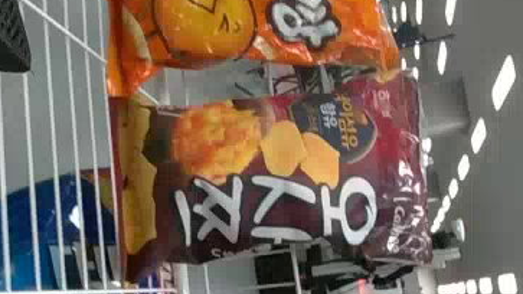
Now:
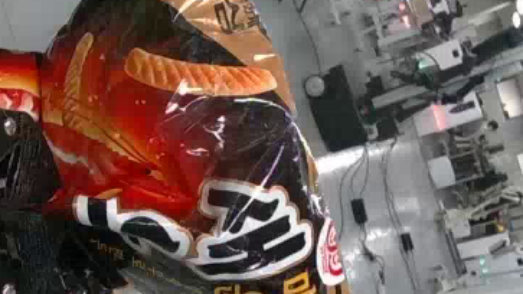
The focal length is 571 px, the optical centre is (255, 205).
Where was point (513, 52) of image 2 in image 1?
[441, 252]
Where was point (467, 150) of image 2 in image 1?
out of view
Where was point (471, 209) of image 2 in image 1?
out of view
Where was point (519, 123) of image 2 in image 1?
out of view
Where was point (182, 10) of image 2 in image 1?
out of view
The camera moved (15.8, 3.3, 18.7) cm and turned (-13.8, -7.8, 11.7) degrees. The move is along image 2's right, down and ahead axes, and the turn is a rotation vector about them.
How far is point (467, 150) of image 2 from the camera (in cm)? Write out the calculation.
In image 1: out of view, so can't triangulate
Depth by eye ≈ 603.0 cm
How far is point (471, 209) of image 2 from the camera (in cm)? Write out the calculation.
In image 1: out of view, so can't triangulate
Depth by eye ≈ 605.9 cm
